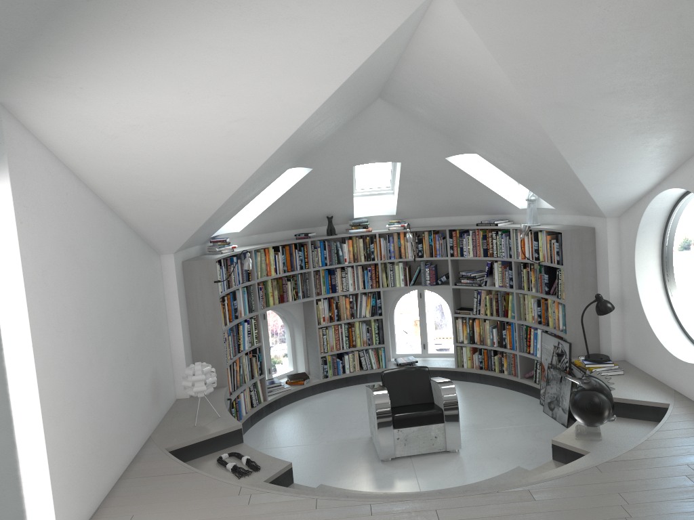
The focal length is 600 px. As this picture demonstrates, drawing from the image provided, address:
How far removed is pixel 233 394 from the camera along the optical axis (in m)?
6.64

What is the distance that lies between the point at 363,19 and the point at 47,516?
326 centimetres

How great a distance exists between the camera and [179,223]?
204 inches

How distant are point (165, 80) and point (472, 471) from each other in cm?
433

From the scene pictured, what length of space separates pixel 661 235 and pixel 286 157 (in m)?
3.64

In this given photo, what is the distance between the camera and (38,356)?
11.2 feet

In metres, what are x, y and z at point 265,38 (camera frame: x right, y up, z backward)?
(-0.40, 0.99, -2.92)

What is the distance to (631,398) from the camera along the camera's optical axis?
5.15m

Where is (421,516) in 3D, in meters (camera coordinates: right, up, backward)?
(0.45, -1.65, -3.61)

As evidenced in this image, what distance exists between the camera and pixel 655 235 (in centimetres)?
572

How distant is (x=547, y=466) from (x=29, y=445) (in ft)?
12.2

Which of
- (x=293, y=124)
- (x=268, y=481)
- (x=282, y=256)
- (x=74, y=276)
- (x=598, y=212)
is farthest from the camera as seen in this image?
(x=282, y=256)

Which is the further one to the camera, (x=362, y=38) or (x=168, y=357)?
(x=168, y=357)

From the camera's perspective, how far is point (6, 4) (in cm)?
256

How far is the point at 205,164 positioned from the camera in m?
4.15

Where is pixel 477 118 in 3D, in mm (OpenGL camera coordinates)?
(1032, 981, -4752)

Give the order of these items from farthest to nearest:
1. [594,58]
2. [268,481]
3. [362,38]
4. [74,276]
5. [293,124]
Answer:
[268,481] > [74,276] > [293,124] > [594,58] > [362,38]

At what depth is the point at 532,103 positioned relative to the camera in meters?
3.73

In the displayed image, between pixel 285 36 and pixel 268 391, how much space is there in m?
5.49

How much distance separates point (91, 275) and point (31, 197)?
35.8 inches

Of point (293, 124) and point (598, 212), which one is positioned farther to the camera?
point (598, 212)

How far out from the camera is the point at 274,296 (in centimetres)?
755

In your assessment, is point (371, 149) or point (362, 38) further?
point (371, 149)
